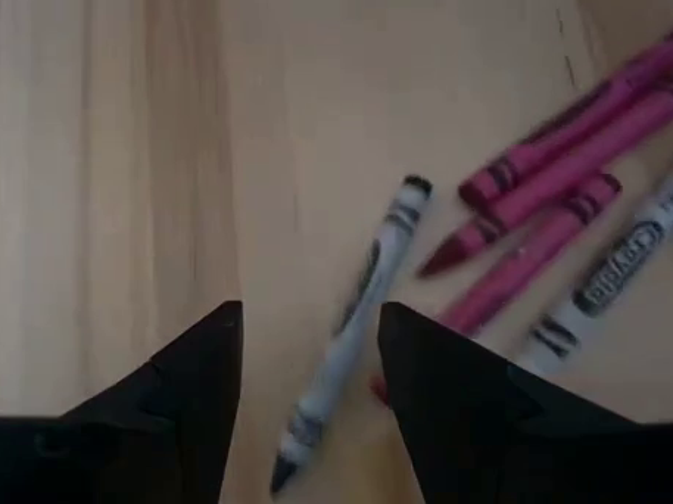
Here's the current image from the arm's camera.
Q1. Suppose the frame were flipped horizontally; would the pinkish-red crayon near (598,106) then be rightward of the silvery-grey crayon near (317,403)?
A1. no

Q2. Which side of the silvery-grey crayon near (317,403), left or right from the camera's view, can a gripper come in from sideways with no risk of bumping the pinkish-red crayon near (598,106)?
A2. left

